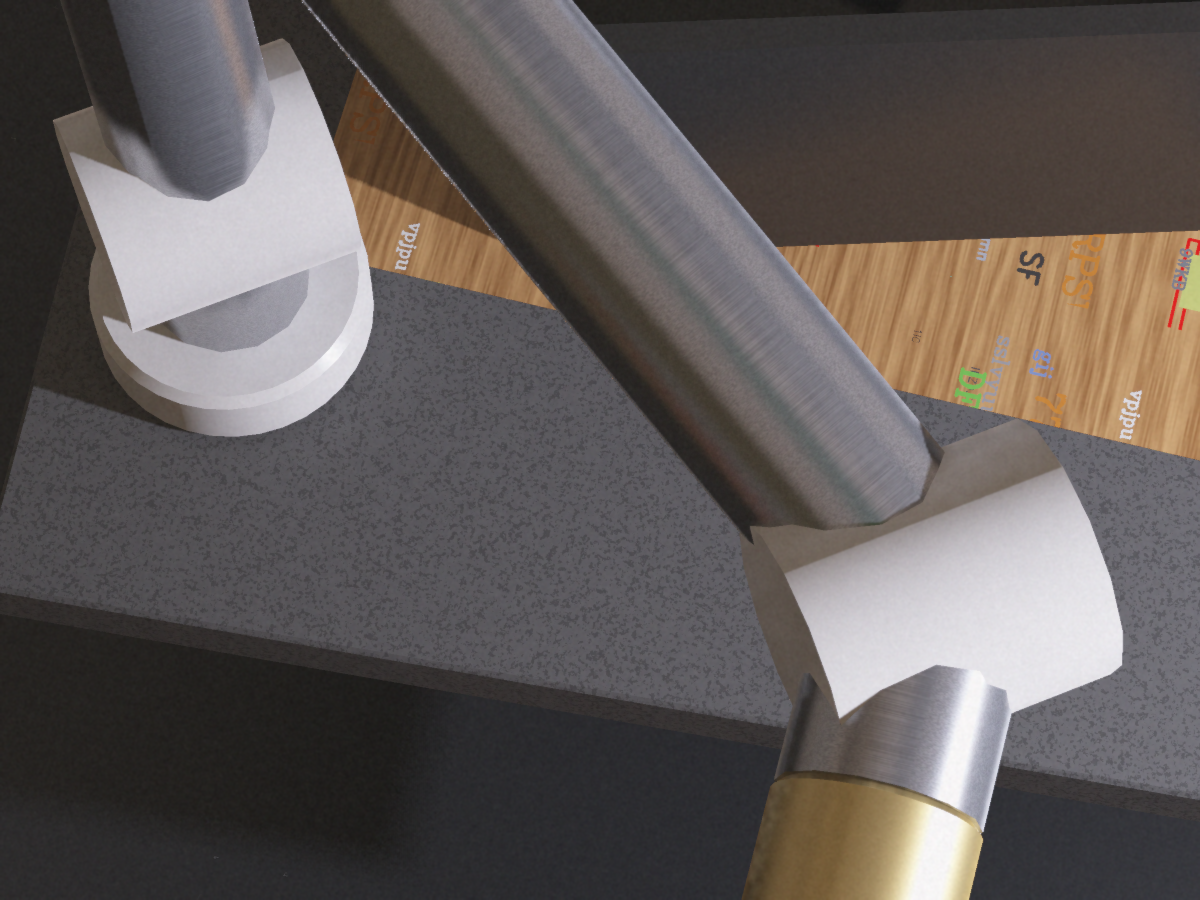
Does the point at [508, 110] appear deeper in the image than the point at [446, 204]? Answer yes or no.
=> no
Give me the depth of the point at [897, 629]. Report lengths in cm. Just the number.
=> 124
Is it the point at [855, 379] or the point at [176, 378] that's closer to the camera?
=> point at [855, 379]
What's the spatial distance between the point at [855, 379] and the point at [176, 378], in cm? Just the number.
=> 44
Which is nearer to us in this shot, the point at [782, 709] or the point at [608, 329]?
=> point at [608, 329]
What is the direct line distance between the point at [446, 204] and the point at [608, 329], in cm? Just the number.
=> 44
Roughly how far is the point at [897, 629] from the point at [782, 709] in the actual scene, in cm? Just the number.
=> 36
